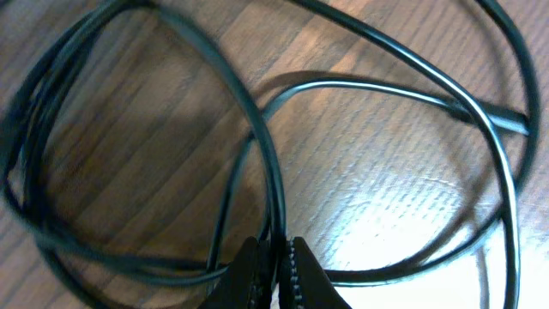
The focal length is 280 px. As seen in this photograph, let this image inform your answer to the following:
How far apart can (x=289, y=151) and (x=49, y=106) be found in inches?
4.18

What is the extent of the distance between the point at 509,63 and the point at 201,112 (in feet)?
0.433

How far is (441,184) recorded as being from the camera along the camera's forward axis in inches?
4.60

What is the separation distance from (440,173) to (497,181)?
0.024 m

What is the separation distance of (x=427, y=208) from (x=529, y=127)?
54 millimetres

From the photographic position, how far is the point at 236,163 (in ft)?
0.390

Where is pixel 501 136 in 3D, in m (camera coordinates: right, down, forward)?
(0.095, -0.008, 0.116)

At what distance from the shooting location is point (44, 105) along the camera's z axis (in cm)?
11.9

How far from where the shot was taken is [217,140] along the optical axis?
0.391ft

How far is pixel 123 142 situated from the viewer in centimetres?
12.0

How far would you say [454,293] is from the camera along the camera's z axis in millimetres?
117

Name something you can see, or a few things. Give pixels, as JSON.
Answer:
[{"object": "black cable", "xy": [279, 185]}]

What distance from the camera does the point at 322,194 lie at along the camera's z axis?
11.8cm

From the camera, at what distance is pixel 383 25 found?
0.385 ft

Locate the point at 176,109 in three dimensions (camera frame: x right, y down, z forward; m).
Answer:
(-0.043, -0.020, 0.120)
